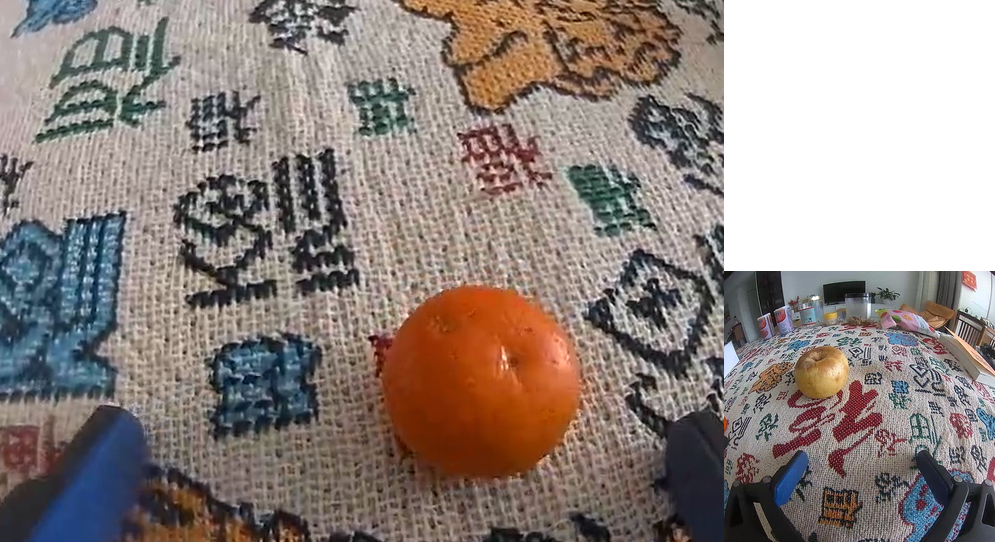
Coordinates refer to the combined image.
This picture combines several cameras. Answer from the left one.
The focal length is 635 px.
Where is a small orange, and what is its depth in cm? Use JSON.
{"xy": [483, 396], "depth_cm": 9.2}
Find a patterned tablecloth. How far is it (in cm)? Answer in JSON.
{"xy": [256, 93], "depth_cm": 16.7}
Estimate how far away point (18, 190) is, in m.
0.15
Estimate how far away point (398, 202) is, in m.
0.14
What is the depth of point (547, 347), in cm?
9.7
